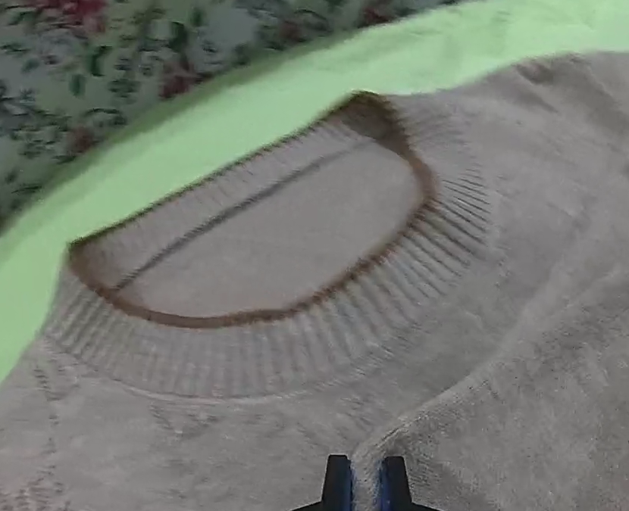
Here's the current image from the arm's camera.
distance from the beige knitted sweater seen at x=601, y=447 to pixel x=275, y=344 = 113 millimetres.
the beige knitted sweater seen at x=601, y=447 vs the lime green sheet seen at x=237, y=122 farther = The lime green sheet.
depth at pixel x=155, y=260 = 184 millimetres.
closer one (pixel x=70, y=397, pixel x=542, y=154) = Pixel x=70, y=397.
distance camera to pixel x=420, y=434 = 128 millimetres.
